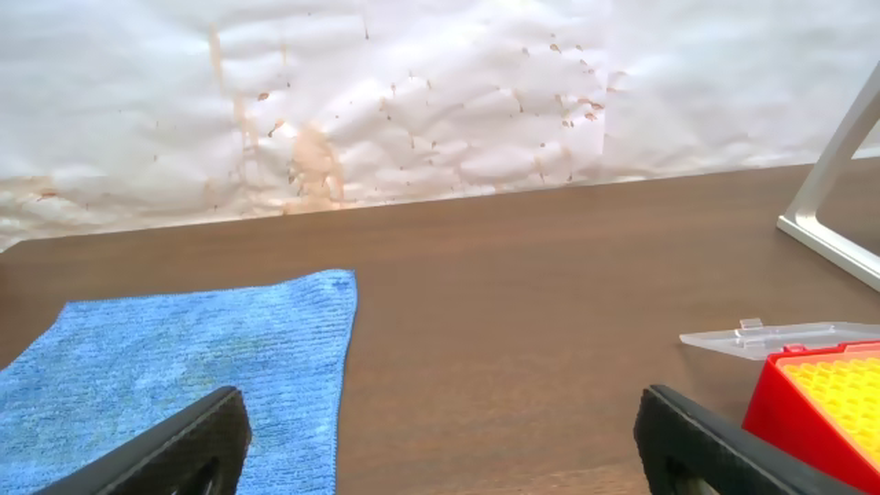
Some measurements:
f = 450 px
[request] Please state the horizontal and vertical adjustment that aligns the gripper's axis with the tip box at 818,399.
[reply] Right 0.195 m, down 0.098 m
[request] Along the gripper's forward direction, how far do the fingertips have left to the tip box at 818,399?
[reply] 0.113 m
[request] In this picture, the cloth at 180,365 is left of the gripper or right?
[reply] Left
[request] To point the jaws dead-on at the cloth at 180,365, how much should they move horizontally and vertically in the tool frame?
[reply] Left 0.222 m, down 0.177 m
